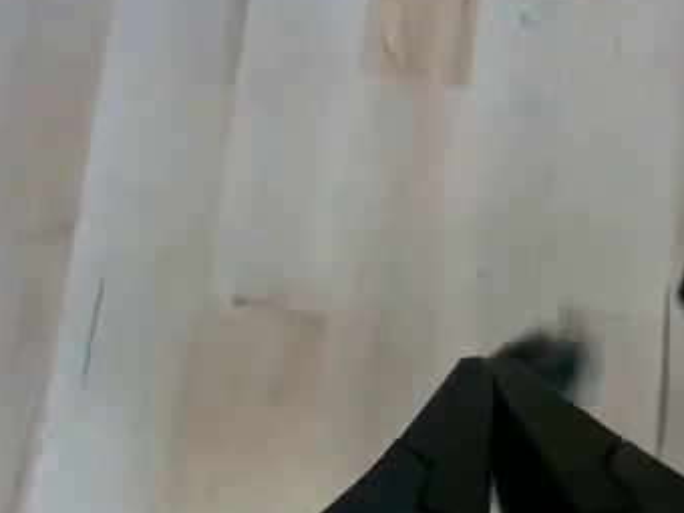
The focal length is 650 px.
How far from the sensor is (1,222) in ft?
0.794

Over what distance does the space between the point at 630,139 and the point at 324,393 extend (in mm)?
157

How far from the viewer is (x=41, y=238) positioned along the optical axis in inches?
9.51

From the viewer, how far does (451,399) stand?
0.086 meters

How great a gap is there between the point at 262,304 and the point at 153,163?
0.207 ft

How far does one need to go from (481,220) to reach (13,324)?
167 mm

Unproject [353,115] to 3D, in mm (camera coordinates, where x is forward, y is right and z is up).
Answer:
(251, 5, 53)

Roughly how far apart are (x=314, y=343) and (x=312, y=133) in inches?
3.04

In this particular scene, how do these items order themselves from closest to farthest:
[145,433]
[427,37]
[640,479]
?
[640,479] < [145,433] < [427,37]

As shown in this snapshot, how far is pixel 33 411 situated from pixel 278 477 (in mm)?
84

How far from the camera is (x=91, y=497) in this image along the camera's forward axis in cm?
23.1

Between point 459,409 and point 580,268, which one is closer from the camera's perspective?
point 459,409

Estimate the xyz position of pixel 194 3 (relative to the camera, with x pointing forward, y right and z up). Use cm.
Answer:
(25.5, -5.3, 9.3)

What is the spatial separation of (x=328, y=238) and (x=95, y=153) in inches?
3.39

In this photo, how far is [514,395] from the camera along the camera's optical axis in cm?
8.7

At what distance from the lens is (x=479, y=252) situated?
9.65 inches

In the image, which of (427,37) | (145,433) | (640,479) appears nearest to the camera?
(640,479)

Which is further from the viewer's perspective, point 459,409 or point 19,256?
point 19,256

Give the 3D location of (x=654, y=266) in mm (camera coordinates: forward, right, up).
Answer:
(246, 124, -4)

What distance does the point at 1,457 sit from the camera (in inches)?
9.12

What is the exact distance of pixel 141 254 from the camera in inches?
9.52

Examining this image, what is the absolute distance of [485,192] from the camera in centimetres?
24.8

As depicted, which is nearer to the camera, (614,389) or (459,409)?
(459,409)
